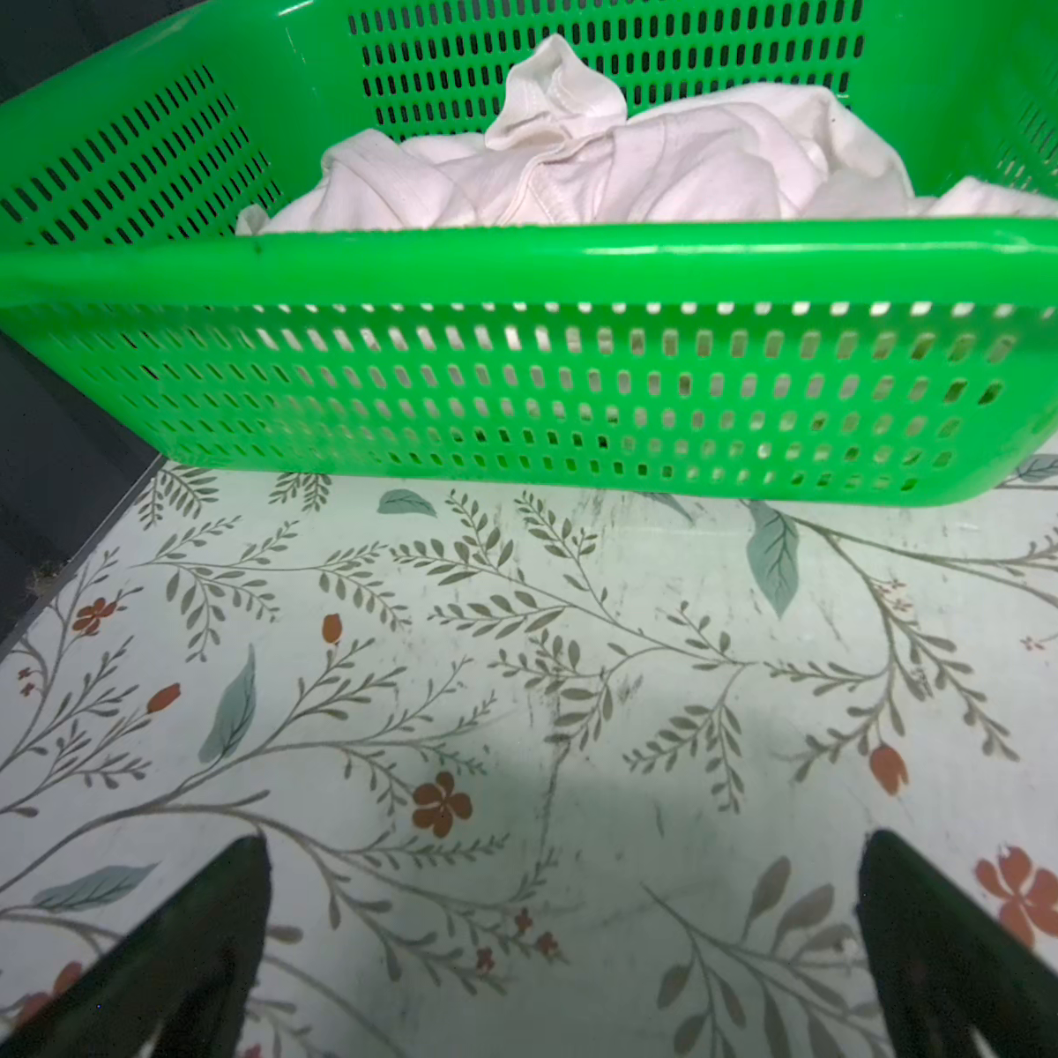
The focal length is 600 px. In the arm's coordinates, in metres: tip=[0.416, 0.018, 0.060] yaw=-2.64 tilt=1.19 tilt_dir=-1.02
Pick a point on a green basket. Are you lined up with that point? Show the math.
Green basket: pixel (863, 361)
Where the gripper would land if lowered straight down: (582, 931)
Error right in the picture ≈ 0.071 m
Error up in the picture ≈ 0.085 m
Picture right, in the arm's axes = (cos(yaw), sin(yaw)) = (cos(-2.64), sin(-2.64)) = (-0.877, -0.481)
Picture up, in the arm's axes = (-sin(yaw), cos(yaw)) = (0.481, -0.877)
Move = error right × picture right + error up × picture up = 0.071 × (-0.877, -0.481) + 0.085 × (0.481, -0.877) = (-0.021, -0.109) m
New position = tip + move = (0.416, 0.018) + (-0.021, -0.109) = (0.395, -0.091) m
Distance to move = √((-0.021)² + (-0.109)²) = 0.111 m
Lined up (within 0.02 m)? 0.111 ≥ 0.02, so no
